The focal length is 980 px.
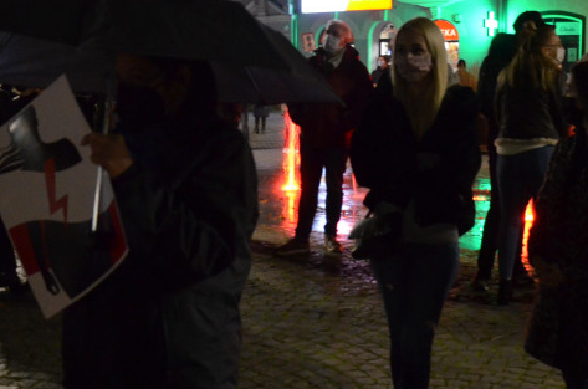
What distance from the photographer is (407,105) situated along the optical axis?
14.5 ft

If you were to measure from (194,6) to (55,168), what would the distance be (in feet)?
1.70

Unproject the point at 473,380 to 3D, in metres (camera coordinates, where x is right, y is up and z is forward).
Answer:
(1.05, -1.09, 5.68)

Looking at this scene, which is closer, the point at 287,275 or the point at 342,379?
the point at 342,379

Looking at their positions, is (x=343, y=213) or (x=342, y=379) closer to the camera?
(x=342, y=379)

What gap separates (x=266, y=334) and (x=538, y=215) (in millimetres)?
3031

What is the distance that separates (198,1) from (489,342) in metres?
4.52

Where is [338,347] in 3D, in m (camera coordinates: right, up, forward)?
(0.29, -1.00, 6.38)

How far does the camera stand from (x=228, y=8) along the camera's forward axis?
8.36ft

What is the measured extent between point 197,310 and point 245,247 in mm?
212

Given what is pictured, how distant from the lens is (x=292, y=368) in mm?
5976

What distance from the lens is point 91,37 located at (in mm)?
2232

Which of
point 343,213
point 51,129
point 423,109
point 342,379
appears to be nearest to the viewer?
point 51,129

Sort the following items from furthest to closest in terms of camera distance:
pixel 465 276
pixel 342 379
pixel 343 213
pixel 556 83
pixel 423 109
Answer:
pixel 343 213
pixel 465 276
pixel 556 83
pixel 342 379
pixel 423 109

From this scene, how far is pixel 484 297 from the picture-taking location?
7.65 meters

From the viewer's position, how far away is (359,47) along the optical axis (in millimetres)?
37180

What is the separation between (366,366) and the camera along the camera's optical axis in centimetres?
601

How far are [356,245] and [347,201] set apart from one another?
8.71 m

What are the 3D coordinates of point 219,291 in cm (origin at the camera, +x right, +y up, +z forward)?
(-19, -25, 248)

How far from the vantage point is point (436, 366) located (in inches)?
235

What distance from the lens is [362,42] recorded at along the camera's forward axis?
123ft

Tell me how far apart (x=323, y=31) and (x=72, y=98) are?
7.09 m
